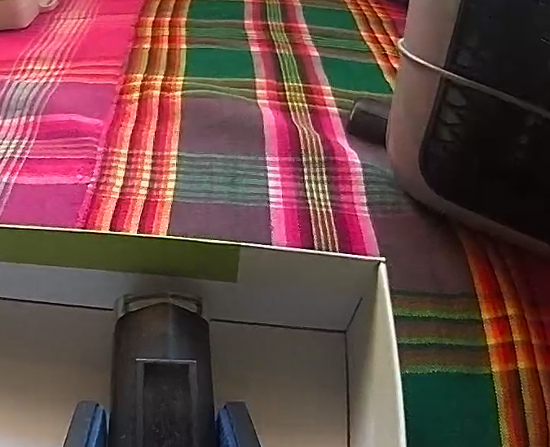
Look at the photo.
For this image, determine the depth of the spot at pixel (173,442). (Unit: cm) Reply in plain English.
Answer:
From the viewpoint of this photo, the spot at pixel (173,442) is 10.1 cm away.
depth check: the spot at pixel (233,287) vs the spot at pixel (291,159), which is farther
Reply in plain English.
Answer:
Of the spot at pixel (233,287) and the spot at pixel (291,159), the one farther from the camera is the spot at pixel (291,159).
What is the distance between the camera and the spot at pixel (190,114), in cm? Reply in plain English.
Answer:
Looking through the camera, the spot at pixel (190,114) is about 22.2 cm away.
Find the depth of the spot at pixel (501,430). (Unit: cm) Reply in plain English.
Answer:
In this image, the depth of the spot at pixel (501,430) is roughly 13.9 cm.
